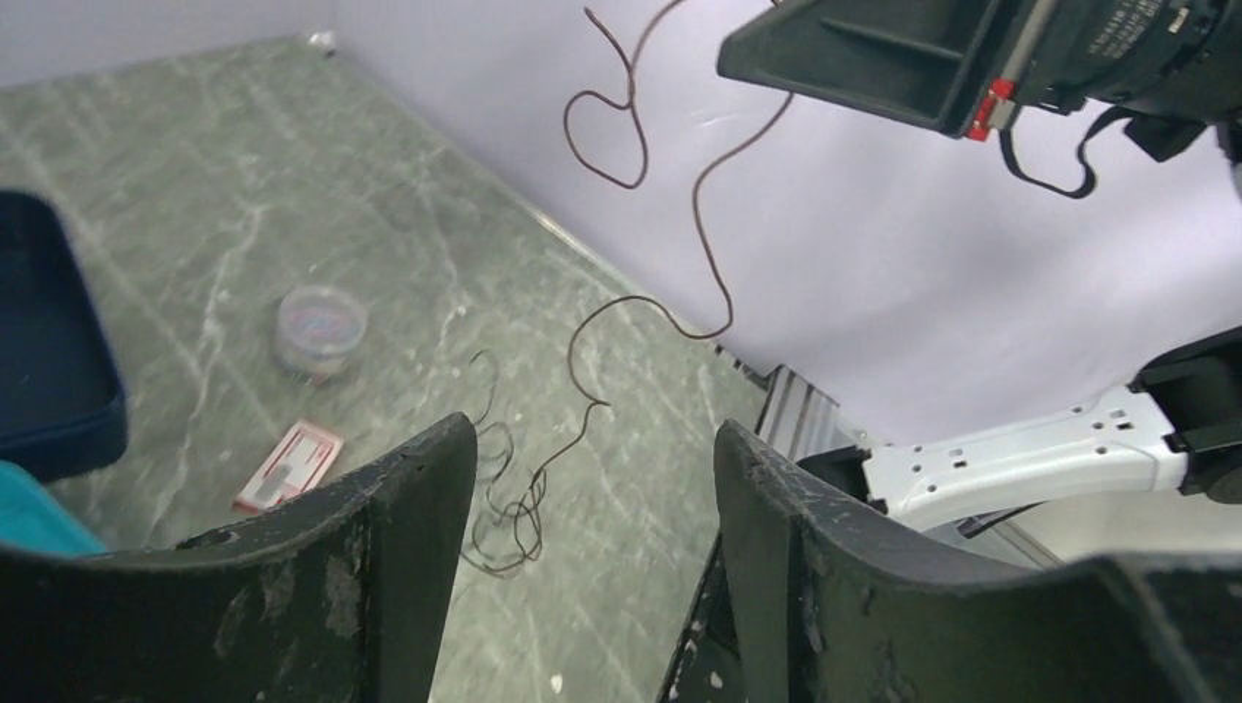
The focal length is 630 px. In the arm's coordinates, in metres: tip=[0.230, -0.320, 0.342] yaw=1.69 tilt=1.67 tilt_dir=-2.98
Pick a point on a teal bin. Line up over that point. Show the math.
Teal bin: pixel (40, 527)
Where the gripper would land: below the image
Error right in the image ≈ -0.181 m
Error up in the image ≈ 0.070 m
Image right, in the arm's axes = (cos(yaw), sin(yaw)) = (cos(1.69), sin(1.69)) = (-0.119, 0.993)
Image up, in the arm's axes = (-sin(yaw), cos(yaw)) = (-0.993, -0.119)
Move = error right × image right + error up × image up = -0.181 × (-0.119, 0.993) + 0.070 × (-0.993, -0.119) = (-0.048, -0.188) m
New position = tip + move = (0.230, -0.320) + (-0.048, -0.188) = (0.182, -0.508) m
Length of the move = √((-0.048)² + (-0.188)²) = 0.194 m
Lined up before moving (within 0.02 m)? 0.194 ≥ 0.02, so no
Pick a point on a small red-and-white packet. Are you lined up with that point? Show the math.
Small red-and-white packet: pixel (290, 472)
Where the gripper would land: below the image
Error right in the image ≈ -0.085 m
Error up in the image ≈ 0.148 m
Image right, in the arm's axes = (cos(yaw), sin(yaw)) = (cos(1.69), sin(1.69)) = (-0.119, 0.993)
Image up, in the arm's axes = (-sin(yaw), cos(yaw)) = (-0.993, -0.119)
Move = error right × image right + error up × image up = -0.085 × (-0.119, 0.993) + 0.148 × (-0.993, -0.119) = (-0.137, -0.102) m
New position = tip + move = (0.230, -0.320) + (-0.137, -0.102) = (0.093, -0.422) m
Length of the move = √((-0.137)² + (-0.102)²) = 0.171 m
Lined up (within 0.02 m)? 0.171 ≥ 0.02, so no
